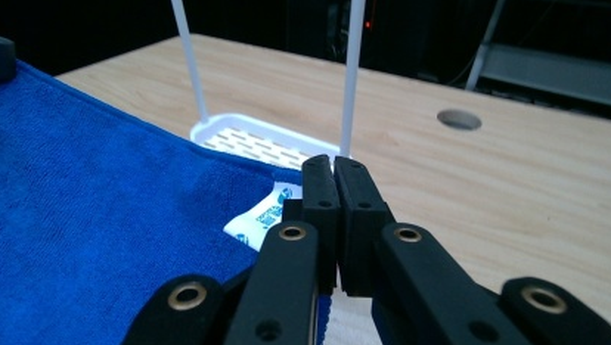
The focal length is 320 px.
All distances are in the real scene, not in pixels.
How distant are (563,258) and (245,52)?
0.524m

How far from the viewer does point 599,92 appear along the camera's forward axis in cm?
126.3

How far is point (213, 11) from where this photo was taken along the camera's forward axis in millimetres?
1377

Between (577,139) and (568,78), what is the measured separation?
127.9cm

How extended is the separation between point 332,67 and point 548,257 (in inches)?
15.11

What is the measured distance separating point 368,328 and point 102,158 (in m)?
0.182

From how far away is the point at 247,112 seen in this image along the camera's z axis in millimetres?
392

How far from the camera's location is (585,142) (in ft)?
1.103

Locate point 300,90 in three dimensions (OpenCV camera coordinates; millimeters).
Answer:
(-7, -112, 440)

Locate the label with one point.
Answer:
(269, 217)

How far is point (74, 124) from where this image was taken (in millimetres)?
193

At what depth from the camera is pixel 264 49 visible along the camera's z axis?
0.574 metres

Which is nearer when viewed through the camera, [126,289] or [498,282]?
[126,289]

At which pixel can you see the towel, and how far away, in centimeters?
(104, 202), 16.8 centimeters

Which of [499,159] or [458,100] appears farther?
[458,100]

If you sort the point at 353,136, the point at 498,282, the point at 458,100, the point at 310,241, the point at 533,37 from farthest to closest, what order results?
the point at 533,37 > the point at 458,100 > the point at 353,136 > the point at 498,282 > the point at 310,241

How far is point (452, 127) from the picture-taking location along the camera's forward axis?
0.361 metres

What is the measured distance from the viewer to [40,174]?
171 millimetres

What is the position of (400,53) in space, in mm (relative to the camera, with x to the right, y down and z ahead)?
(493, -616, 1657)
